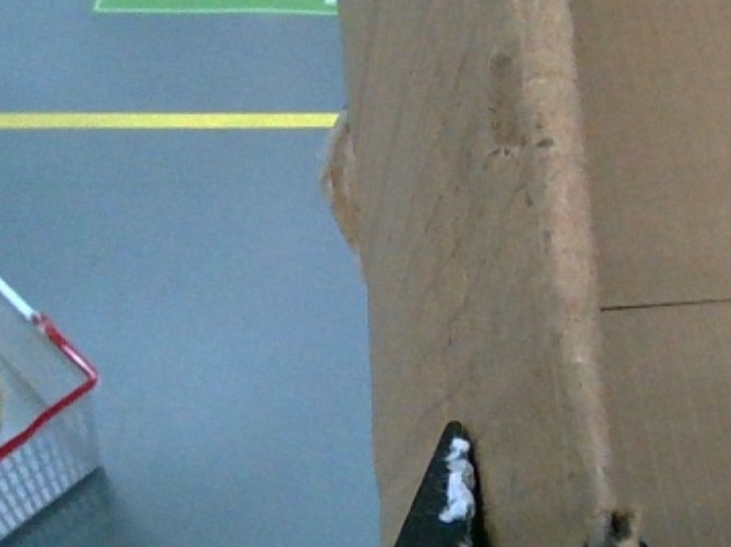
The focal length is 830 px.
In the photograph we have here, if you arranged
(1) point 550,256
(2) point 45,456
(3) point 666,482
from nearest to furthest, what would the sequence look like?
(1) point 550,256
(3) point 666,482
(2) point 45,456

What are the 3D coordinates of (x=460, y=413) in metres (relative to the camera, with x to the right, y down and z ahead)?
(0.011, 0.017, 0.097)

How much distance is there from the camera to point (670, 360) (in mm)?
268

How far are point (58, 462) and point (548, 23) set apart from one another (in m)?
1.258

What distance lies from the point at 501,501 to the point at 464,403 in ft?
0.056

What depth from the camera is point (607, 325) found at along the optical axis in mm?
262

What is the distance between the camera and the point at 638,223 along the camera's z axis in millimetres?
288

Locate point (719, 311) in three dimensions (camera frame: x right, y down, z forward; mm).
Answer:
(122, 13, 278)

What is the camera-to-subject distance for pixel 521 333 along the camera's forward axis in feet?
0.246

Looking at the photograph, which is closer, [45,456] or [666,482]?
[666,482]

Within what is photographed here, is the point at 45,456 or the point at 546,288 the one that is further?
the point at 45,456

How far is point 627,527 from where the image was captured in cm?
6.4

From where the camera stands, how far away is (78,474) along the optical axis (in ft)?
4.124

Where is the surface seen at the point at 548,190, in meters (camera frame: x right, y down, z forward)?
(0.015, -0.007, 0.069)

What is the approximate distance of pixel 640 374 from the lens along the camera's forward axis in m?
0.264

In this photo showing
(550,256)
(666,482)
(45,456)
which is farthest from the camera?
(45,456)

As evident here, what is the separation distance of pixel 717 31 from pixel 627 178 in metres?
0.084

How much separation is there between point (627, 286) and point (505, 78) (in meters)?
0.216

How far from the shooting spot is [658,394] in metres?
0.263

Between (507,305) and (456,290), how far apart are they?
22 millimetres

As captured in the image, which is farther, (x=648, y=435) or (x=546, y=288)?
(x=648, y=435)

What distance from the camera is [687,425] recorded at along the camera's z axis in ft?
0.850
